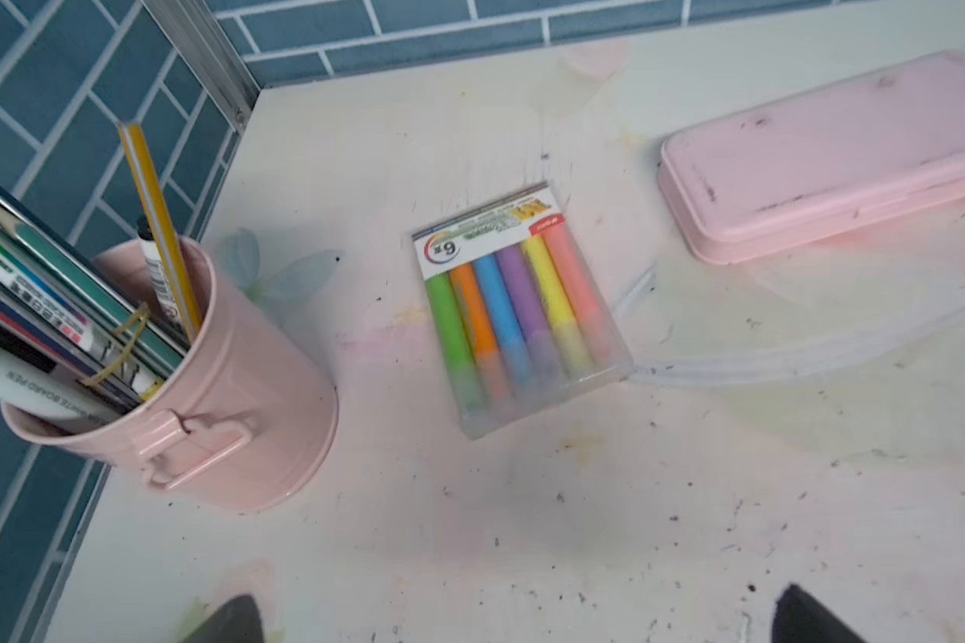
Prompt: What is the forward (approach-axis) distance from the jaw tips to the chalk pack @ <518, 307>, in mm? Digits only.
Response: 211

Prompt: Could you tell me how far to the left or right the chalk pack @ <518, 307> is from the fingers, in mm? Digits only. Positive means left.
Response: -1

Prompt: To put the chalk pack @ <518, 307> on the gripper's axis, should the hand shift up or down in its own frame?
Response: down

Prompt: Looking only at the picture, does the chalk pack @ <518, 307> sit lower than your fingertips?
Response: no

